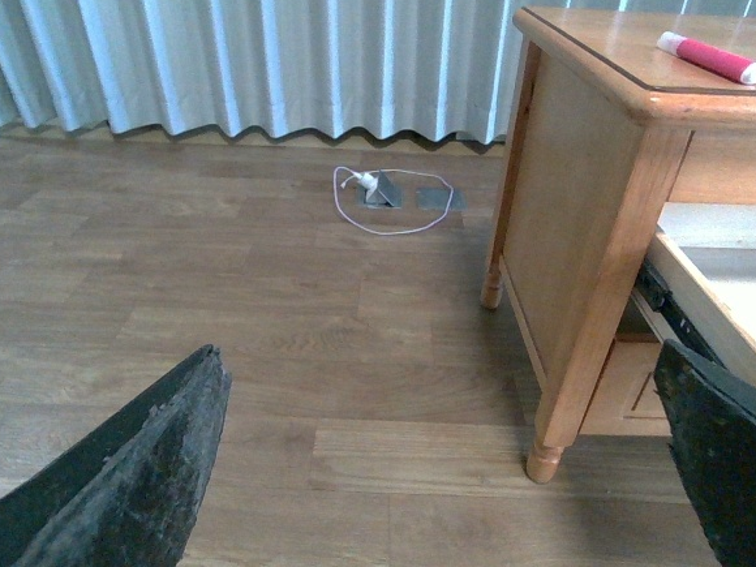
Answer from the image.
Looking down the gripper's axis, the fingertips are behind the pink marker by 33 centimetres.
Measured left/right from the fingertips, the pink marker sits 26 centimetres right.
